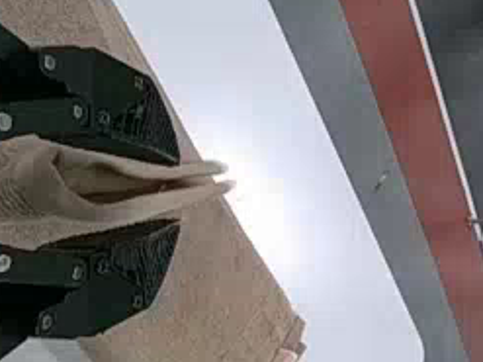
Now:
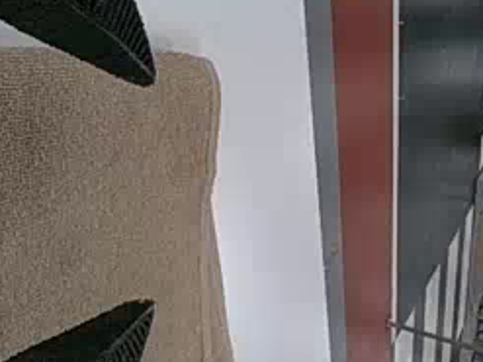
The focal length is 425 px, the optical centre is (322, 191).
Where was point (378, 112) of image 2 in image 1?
[393, 7]
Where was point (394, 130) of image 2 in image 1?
[416, 21]
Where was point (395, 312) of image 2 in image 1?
[474, 208]
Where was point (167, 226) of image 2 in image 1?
[41, 7]
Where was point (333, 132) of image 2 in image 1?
[349, 40]
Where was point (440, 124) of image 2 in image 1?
[469, 3]
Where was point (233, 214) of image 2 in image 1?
[151, 17]
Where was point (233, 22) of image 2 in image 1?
out of view
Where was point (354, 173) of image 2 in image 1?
[387, 78]
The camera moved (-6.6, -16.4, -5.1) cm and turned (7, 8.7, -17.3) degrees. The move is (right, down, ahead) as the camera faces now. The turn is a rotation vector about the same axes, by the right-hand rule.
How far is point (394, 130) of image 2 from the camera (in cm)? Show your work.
In image 1: (416, 21)
Lens distortion: small
Without the rotation = (416, 21) rotated by (-7, -8.7, 17.3) degrees = (384, 105)
Disparity in y = 105 − 130 = -25 px
Pixels from centre = 105 − 191 = -86 px
Depth = (focal length × move down − pixels from centre × move ahead) ÷ disparity = (425 × (-16.4) − (-86) × (-5.1)) ÷ (-25) = (-6970 − 438.6) ÷ (-25) = -7408.6 ÷ (-25) = 296.3 cm
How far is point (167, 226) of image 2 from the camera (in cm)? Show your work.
In image 1: (41, 7)
Lens distortion: small
Without the rotation = (41, 7) rotated by (-7, -8.7, 17.3) degrees = (26, -38)
Disparity in y = -38 − 226 = -264 px
Pixels from centre = -38 − 191 = -229 px
Depth = (focal length × move down − pixels from centre × move ahead) ÷ disparity = (425 × (-16.4) − (-229) × (-5.1)) ÷ (-264) = (-6970 − 1167.9) ÷ (-264) = -8137.9 ÷ (-264) = 30.8 cm
